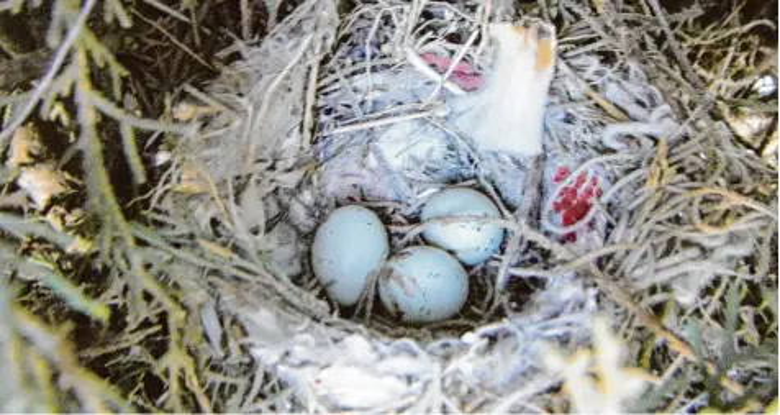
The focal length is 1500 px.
Seen from the camera, the white egg at (x=348, y=251) lies at a depth of 27.8 centimetres.
Seen from the camera, pixel (x=59, y=181) lies at a depth of 26.9 centimetres.
Seen from the camera, pixel (x=479, y=209) lies at a depth of 28.5 centimetres.
